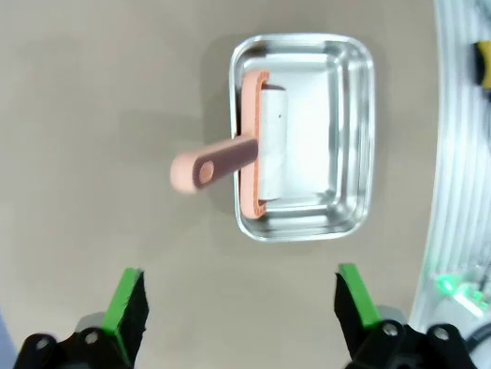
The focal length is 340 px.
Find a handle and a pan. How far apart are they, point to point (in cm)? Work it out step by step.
Handle: pixel (213, 163), depth ≈ 20.5 cm
Pan: pixel (349, 175), depth ≈ 34.0 cm
Difference in the image plane ≈ 13.1 cm
Depth difference = 34.0 - 20.5 = 13.5 cm
Total distance = √(difference in the image plane² + depth difference²) = √(13.1² + 13.5²) = 18.8 cm
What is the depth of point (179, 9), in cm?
30.6
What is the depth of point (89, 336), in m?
0.093
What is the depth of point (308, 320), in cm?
40.2
